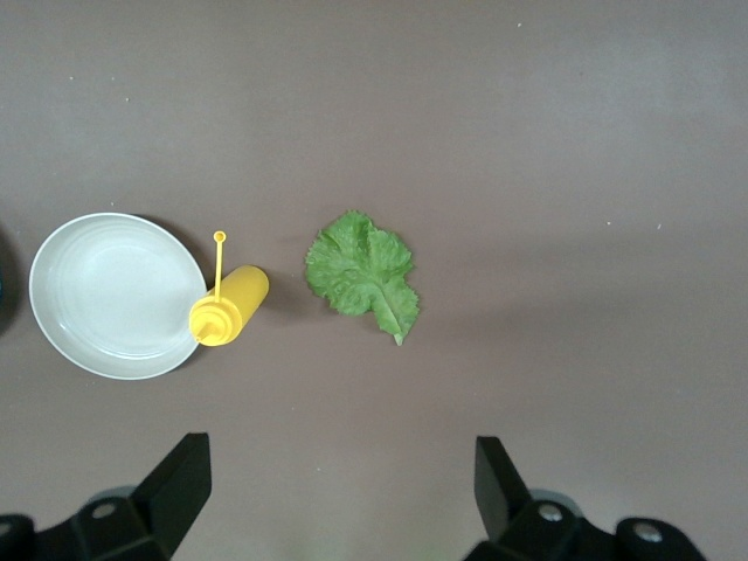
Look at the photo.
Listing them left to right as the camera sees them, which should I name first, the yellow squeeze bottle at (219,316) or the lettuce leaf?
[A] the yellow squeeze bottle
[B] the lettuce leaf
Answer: [A]
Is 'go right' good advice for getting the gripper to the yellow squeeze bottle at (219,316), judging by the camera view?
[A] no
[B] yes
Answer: [A]
